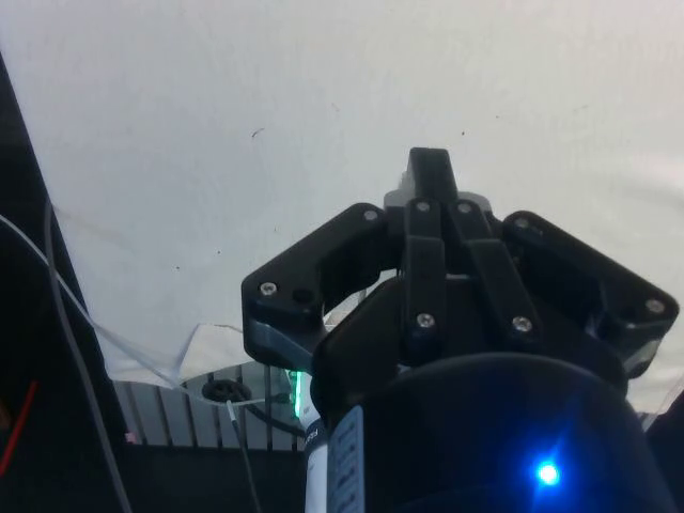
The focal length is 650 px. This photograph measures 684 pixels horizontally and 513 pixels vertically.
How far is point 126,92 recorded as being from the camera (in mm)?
590

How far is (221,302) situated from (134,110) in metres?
0.273

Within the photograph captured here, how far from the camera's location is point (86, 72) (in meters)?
0.577

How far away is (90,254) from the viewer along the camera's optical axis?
2.424 feet

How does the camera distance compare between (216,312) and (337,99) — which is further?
(216,312)

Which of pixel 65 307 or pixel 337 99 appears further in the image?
pixel 65 307

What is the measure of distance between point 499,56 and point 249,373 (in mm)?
540

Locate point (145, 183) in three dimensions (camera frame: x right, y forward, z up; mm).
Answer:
(-202, 664, 86)

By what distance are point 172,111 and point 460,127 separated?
0.880ft

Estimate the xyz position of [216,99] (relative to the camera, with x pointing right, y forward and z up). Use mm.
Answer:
(-116, 595, 153)

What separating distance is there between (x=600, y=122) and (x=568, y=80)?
58 mm

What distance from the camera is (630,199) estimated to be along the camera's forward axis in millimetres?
669

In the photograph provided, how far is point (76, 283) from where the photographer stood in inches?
30.74

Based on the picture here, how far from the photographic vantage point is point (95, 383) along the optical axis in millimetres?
922

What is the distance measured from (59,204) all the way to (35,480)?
540 mm

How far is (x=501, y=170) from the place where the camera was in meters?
0.647

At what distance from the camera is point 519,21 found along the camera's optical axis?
54.0cm

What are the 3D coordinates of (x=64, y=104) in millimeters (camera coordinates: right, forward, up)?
(-255, 599, 150)

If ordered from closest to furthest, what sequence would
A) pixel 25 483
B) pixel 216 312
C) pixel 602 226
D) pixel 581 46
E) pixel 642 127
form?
pixel 581 46, pixel 642 127, pixel 602 226, pixel 216 312, pixel 25 483

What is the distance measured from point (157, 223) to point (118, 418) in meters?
0.409

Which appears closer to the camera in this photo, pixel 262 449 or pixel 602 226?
pixel 602 226

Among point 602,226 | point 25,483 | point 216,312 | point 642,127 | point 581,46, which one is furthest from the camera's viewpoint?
point 25,483

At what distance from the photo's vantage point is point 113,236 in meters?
0.718
